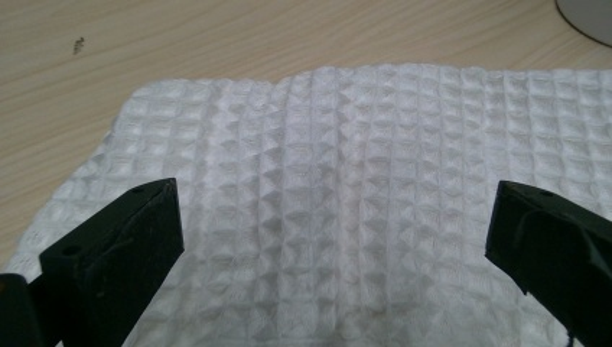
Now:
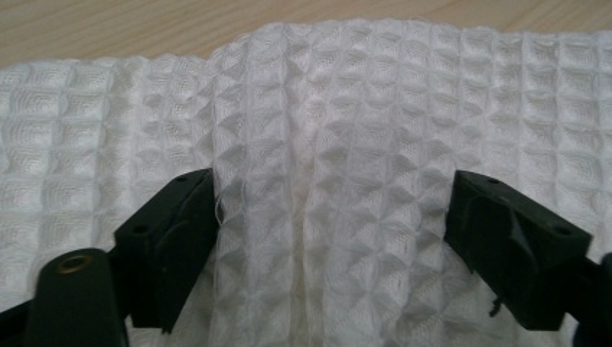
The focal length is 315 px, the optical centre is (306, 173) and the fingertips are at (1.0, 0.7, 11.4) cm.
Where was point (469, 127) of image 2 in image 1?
[472, 138]
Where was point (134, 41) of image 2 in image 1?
[232, 67]
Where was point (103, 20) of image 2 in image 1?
[208, 51]
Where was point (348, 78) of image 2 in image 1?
[384, 106]
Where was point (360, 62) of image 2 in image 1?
[391, 95]
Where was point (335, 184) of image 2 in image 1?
[381, 180]
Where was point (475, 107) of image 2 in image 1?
[474, 124]
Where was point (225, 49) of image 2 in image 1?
[292, 79]
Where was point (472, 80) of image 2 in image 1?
[470, 104]
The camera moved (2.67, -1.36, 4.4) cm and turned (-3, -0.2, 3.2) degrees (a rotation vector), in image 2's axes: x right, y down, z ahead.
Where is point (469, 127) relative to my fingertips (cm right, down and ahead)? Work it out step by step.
Same point in image 1: (472, 138)
Lens distortion: small, but the parallax is too slight for a reliable depth
Estimated depth ≈ 10.6 cm
Right of the camera = (x - centre x) * depth / focal length = (469 - 306) * 10.6 / 315 = 5.5 cm
Down from the camera = (y - centre y) * depth / focal length = (127 - 173) * 10.6 / 315 = -1.5 cm
Offset = (right, down, depth) - fingertips = (5.5, -1.5, 10.6) - (1.0, 0.7, 11.4) = (4.5, -2.2, -0.8) cm
Between the fingers? no
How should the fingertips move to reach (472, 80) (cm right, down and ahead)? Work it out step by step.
Same point in image 1: (470, 104)
Lens distortion: small
With the camera's turn undone = (470, 104) rotated by (3, 0.2, -3.2) degrees = (469, 77)
Parallax in x = 469 - 472 = -3 px, too small to triangulate
Estimated depth ≈ 12.6 cm
Right of the camera = (x - centre x) * depth / focal length = (472 - 306) * 12.6 / 315 = 6.6 cm
Down from the camera = (y - centre y) * depth / focal length = (80 - 173) * 12.6 / 315 = -3.7 cm
Offset = (right, down, depth) - fingertips = (6.6, -3.7, 12.6) - (1.0, 0.7, 11.4) = (5.6, -4.4, 1.2) cm
Between the fingers? no
